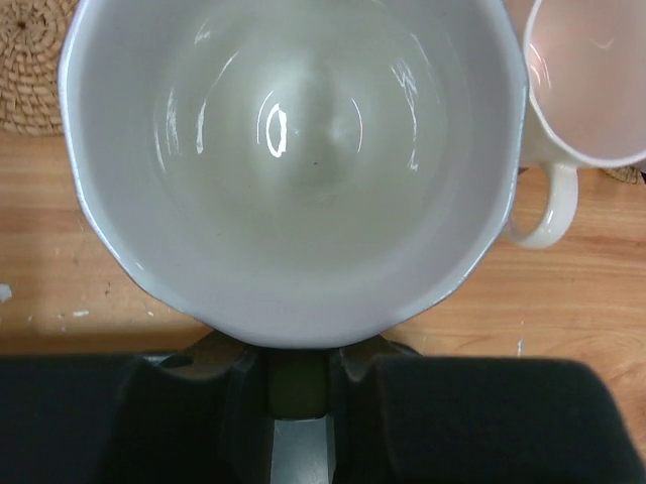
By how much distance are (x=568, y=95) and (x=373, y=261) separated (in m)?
0.20

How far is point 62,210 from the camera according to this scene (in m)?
0.21

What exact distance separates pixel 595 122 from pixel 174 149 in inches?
7.93

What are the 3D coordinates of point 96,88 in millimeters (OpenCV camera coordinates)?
(-45, -30, 78)

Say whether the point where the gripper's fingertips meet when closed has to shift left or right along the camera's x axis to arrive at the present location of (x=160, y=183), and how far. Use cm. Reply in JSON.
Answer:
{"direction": "left", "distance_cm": 3.1}

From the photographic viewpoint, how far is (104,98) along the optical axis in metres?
0.08

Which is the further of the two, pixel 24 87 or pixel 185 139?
pixel 24 87

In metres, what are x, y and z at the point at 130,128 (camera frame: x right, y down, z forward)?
(-0.042, -0.024, 0.086)

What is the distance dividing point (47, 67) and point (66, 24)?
23 millimetres

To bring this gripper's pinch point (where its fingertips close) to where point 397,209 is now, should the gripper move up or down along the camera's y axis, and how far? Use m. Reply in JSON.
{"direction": "up", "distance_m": 0.027}

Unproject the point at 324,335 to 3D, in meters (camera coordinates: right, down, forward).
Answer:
(0.001, 0.020, 0.082)

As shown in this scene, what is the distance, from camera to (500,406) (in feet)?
0.10

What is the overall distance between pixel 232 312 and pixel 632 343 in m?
0.34

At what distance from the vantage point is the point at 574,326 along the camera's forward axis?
0.942ft

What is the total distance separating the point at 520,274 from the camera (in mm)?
272

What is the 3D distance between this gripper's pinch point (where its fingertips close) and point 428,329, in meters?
0.15

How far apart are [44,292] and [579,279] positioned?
34.9 centimetres

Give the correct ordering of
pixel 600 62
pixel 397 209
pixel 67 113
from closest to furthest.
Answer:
pixel 67 113
pixel 397 209
pixel 600 62

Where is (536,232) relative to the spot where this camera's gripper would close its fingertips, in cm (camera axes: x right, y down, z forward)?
(10.3, -2.3, 2.5)

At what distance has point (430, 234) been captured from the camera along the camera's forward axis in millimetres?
88

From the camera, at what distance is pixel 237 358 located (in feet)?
0.25

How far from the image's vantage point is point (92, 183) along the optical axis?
77 millimetres

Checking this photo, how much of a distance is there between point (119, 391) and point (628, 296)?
36.1cm

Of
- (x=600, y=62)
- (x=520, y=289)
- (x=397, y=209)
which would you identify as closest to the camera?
(x=397, y=209)

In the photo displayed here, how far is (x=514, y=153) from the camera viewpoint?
0.261 feet

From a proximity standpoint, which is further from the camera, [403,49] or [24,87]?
[24,87]
